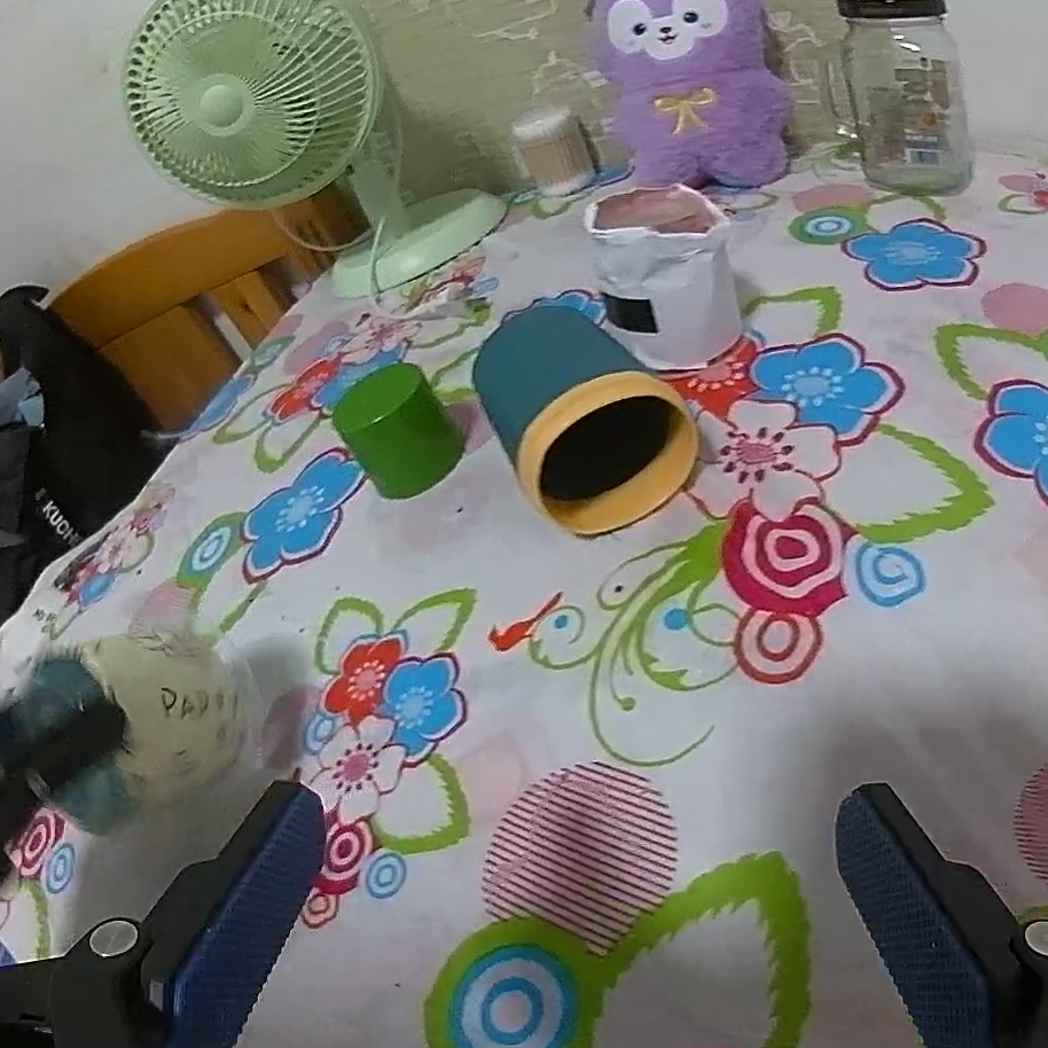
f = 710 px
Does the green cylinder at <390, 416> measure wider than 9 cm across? nope
